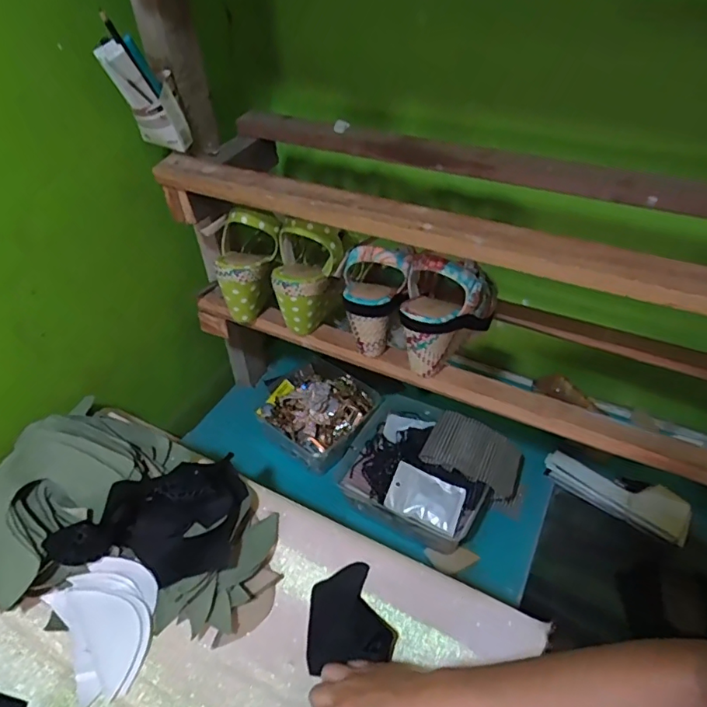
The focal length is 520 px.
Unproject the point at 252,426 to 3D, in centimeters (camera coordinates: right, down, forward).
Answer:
(-17.2, 12.3, 88.0)

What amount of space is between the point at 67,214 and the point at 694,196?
712mm

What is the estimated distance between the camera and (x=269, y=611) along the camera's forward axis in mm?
538

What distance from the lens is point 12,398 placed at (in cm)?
61.3

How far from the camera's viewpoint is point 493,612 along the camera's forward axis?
0.522 metres

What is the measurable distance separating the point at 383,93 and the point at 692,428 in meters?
0.764

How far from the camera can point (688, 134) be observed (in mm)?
663

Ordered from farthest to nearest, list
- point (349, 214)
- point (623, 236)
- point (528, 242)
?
point (623, 236), point (349, 214), point (528, 242)

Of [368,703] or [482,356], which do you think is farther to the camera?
[482,356]

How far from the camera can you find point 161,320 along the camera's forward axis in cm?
81.5

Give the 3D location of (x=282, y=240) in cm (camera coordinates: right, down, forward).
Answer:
(-8.9, -14.1, 64.9)

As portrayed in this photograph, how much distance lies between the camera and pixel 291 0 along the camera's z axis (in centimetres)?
79.3

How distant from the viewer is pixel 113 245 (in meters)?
0.715

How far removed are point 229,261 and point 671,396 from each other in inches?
28.90

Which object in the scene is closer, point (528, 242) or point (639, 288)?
point (639, 288)

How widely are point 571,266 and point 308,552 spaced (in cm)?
40.0

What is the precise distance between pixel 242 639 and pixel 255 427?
0.395 metres

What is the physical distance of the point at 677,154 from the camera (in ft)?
2.086

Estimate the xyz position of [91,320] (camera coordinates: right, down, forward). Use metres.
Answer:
(-0.371, -0.047, 0.734)

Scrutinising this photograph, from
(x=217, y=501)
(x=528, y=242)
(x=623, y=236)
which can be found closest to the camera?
(x=528, y=242)

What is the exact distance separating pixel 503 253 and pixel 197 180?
0.361 m

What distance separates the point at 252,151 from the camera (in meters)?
0.706

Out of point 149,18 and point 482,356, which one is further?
point 482,356
